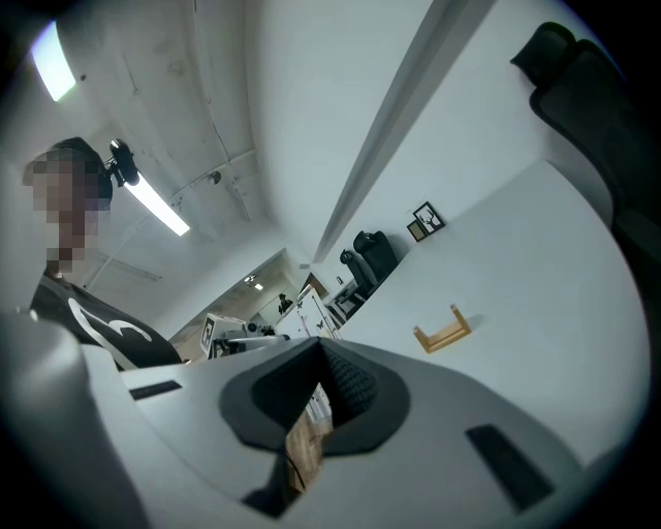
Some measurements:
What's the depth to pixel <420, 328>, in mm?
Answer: Approx. 345 mm
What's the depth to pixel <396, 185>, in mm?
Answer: Approx. 955 mm
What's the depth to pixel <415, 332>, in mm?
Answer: Approx. 274 mm
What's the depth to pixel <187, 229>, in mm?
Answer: Approx. 1664 mm
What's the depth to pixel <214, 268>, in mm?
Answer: Approx. 2634 mm
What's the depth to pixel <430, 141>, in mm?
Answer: Approx. 606 mm
